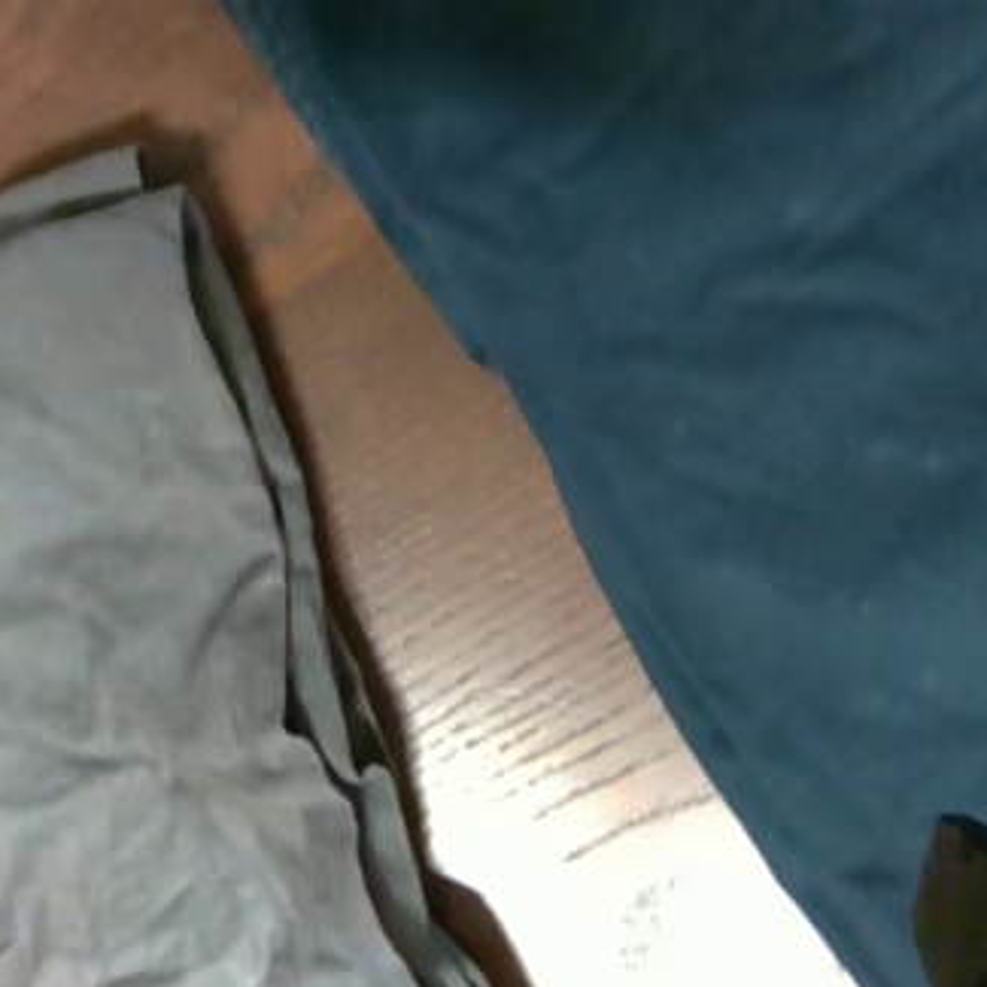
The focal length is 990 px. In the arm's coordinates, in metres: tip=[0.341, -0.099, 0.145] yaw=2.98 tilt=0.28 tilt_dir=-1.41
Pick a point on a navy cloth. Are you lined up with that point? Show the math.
Navy cloth: pixel (912, 274)
Going straight down, the gripper lands at: (483, 581)
Error right in the image ~ 0.095 m
Error up in the image ~ 0.073 m
Image right, in the arm's axes = (cos(yaw), sin(yaw)) = (cos(2.98), sin(2.98)) = (-0.987, 0.161)
Image up, in the arm's axes = (-sin(yaw), cos(yaw)) = (-0.161, -0.987)
Move = error right * image right + error up * image up = 0.095 * (-0.987, 0.161) + 0.073 * (-0.161, -0.987) = (-0.106, -0.057) m
New position = tip + move = (0.341, -0.099) + (-0.106, -0.057) = (0.235, -0.156) m
Distance to move = sqrt((-0.106)**2 + (-0.057)**2) = 0.120 m
Lined up (within 0.02 m)? 0.120 >= 0.02, so no
